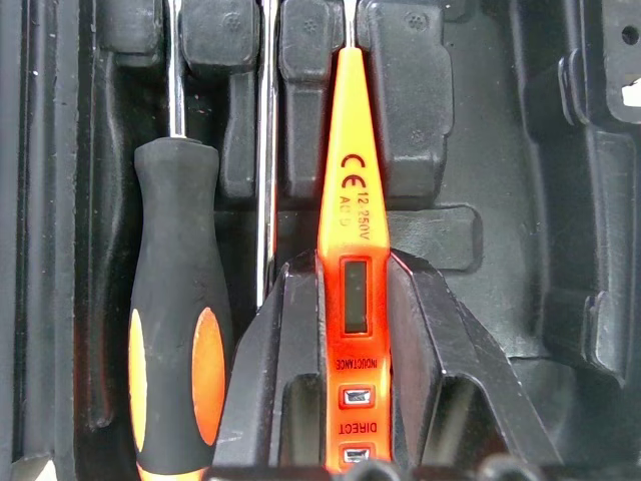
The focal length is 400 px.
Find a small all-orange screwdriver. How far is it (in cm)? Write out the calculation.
Pixel: (346, 201)
Edges: (317, 236), (387, 236)
Size in pixels = 387 - 317 = 70 px
Physical size ≈ 1.6 cm
Depth = focal length · physical size / size in pixels = 400 · 1.6 / 70 = 9.1 cm
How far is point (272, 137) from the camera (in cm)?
9.4
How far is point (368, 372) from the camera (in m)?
0.090
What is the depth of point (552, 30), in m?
0.105
